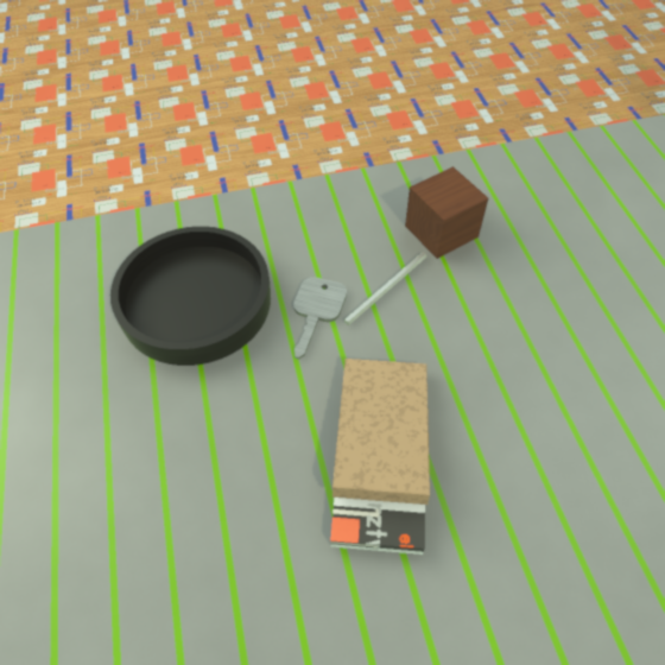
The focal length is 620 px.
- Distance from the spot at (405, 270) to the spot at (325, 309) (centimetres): 5.4
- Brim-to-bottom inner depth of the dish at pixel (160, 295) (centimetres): 1.3
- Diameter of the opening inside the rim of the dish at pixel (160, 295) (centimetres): 7.9
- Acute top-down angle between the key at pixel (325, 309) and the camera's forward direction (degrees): 18
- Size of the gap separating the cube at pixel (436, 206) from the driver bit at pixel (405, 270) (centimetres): 0.5
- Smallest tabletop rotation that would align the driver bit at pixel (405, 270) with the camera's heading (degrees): 45
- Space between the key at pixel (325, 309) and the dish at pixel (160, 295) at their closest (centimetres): 1.3
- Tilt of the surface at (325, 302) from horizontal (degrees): 0
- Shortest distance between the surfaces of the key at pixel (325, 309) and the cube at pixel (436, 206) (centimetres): 5.9
